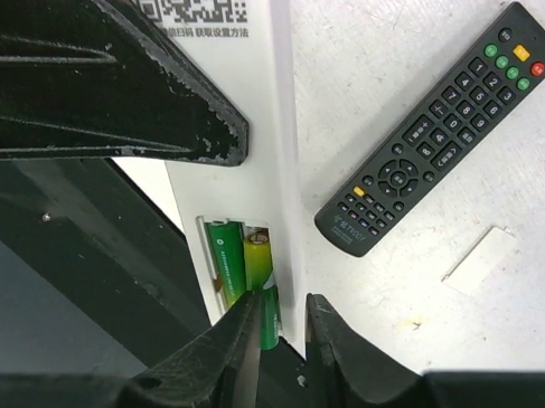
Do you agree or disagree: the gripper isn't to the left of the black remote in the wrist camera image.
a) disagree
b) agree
a
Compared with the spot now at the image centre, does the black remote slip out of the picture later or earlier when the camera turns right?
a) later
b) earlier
a
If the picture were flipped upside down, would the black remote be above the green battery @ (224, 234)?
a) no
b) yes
a
